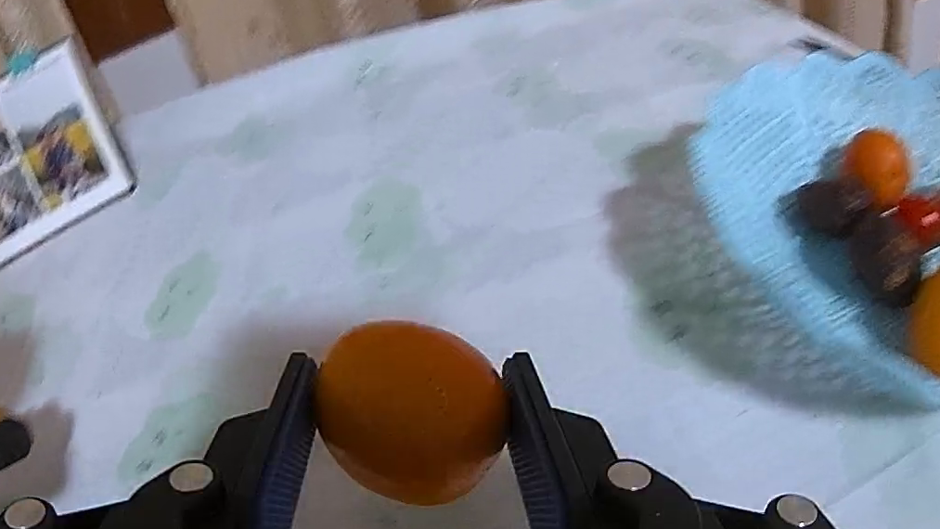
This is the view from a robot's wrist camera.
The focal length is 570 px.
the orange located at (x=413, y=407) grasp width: 4cm
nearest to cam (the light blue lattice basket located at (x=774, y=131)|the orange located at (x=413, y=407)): The orange
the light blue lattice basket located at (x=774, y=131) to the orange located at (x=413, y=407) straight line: 24cm
